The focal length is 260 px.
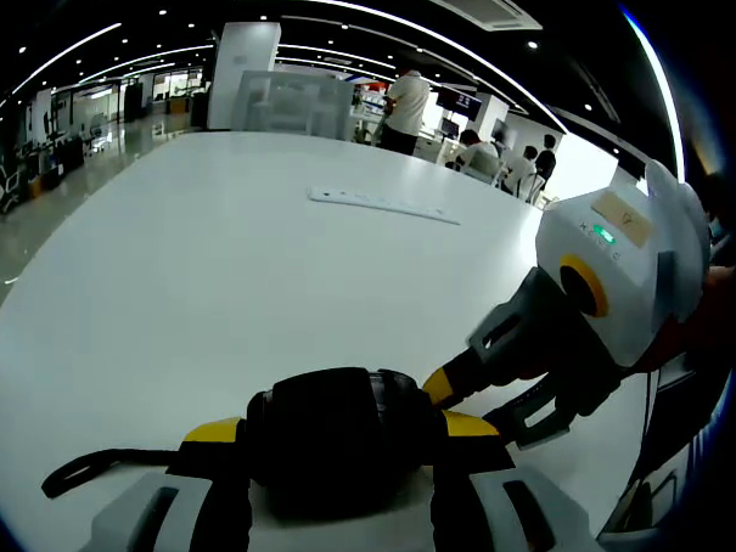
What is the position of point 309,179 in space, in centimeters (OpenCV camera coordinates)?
(-9.9, -16.9, 41.9)

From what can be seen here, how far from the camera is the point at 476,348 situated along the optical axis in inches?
5.88

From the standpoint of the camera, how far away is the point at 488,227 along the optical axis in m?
0.493

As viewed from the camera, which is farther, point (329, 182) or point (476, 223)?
point (476, 223)

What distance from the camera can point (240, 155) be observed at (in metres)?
0.466

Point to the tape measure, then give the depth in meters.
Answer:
(342, 451), 0.064 meters

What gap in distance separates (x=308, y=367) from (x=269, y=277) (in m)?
0.095

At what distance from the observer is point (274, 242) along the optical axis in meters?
0.261

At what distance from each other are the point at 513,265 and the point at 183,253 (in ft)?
1.552

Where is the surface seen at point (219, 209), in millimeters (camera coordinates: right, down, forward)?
(-188, -88, 286)

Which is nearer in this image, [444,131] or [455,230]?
[455,230]

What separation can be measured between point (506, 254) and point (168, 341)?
489 mm

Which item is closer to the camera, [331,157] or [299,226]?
[299,226]

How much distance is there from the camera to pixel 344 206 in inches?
14.59

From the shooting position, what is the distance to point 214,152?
458 mm

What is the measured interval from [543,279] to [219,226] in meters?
0.311

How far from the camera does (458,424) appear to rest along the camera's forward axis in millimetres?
83

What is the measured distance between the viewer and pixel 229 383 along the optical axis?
0.140m
